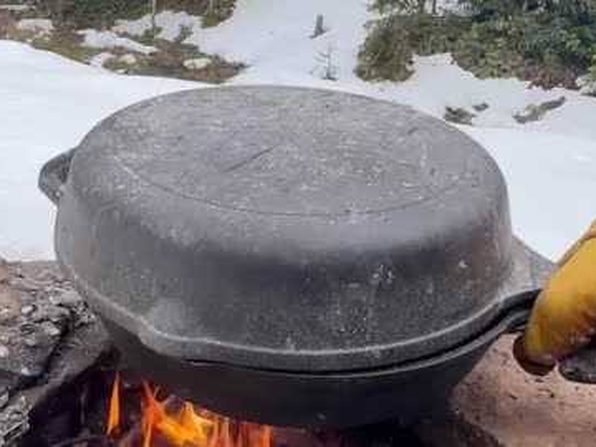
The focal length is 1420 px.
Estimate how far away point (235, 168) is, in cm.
84.1
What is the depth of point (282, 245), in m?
0.795
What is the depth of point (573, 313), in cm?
83.6
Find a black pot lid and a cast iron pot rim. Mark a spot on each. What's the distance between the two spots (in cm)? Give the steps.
Black pot lid: at (288, 229), depth ~ 80.0 cm
Cast iron pot rim: at (288, 358), depth ~ 79.5 cm
Offset across the image ~ 7.3 cm
Depth offset = 80.0 - 79.5 = 0.5 cm
Straight-line distance = sqrt(offset across the image**2 + depth offset**2) = sqrt(7.3**2 + 0.5**2) = 7.3 cm
